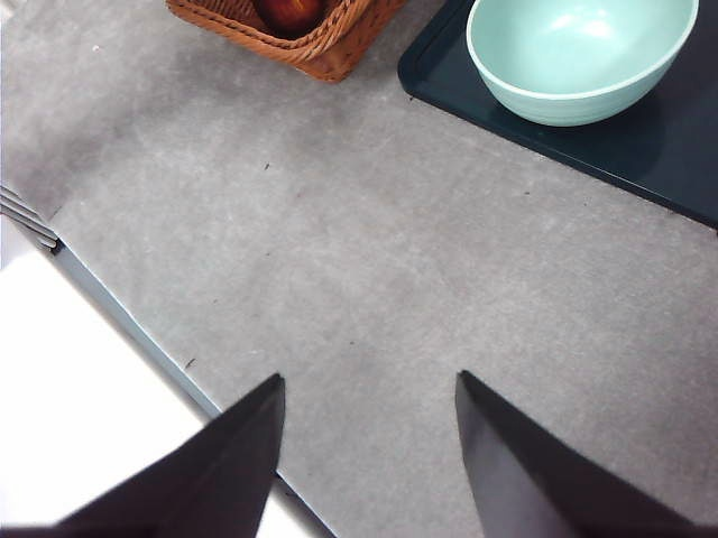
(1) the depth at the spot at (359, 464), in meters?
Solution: Maybe 0.28 m.
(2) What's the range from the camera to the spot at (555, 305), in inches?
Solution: It's 11 in away.
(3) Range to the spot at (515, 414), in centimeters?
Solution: It's roughly 10 cm from the lens.
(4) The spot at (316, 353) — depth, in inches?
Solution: It's 13 in away.
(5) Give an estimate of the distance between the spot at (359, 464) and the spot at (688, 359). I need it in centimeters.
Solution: About 18 cm.
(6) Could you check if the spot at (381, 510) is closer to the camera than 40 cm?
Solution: yes
